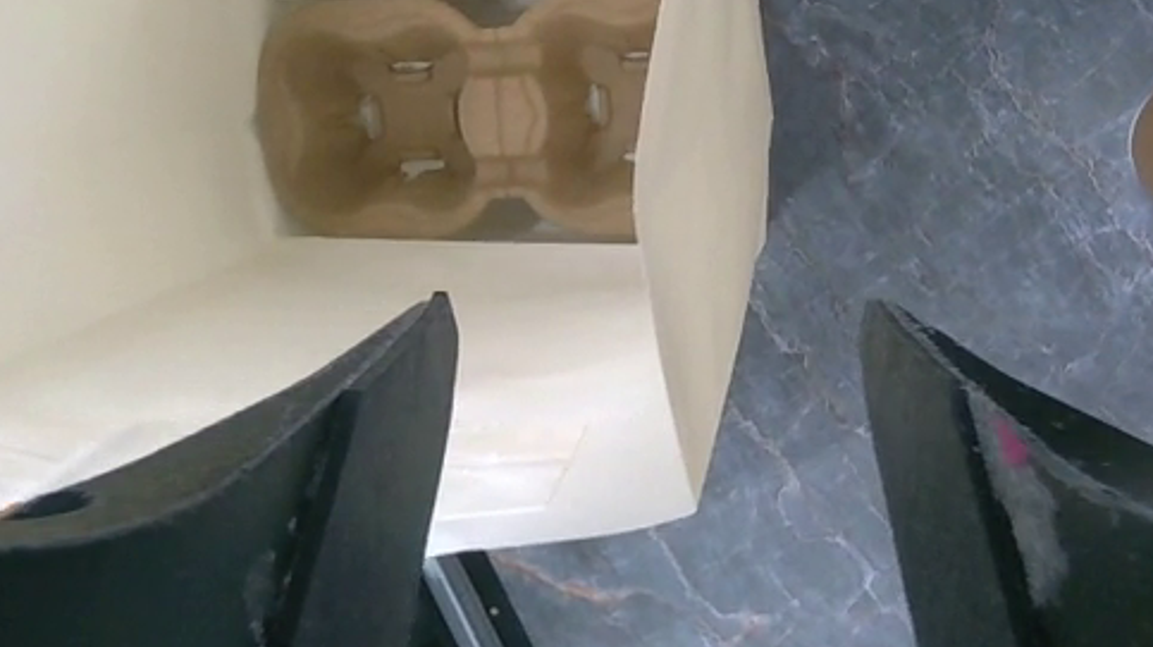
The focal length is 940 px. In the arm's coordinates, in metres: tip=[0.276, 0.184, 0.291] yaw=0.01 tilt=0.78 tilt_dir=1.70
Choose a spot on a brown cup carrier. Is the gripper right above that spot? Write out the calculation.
Brown cup carrier: pixel (459, 113)
Spot straight below the gripper: (734, 184)
Error right in the image ≈ -0.114 m
Error up in the image ≈ 0.033 m
Image right, in the arm's axes = (cos(yaw), sin(yaw)) = (cos(0.01), sin(0.01)) = (1.000, 0.010)
Image up, in the arm's axes = (-sin(yaw), cos(yaw)) = (-0.010, 1.000)
Move = error right × image right + error up × image up = -0.114 × (1.000, 0.010) + 0.033 × (-0.010, 1.000) = (-0.114, 0.032) m
Goal = tip + move = (0.276, 0.184) + (-0.114, 0.032) = (0.162, 0.216) m
Length of the move = √((-0.114)² + 0.032²) = 0.118 m
Lined up (within 0.02 m)? 0.118 ≥ 0.02, so no
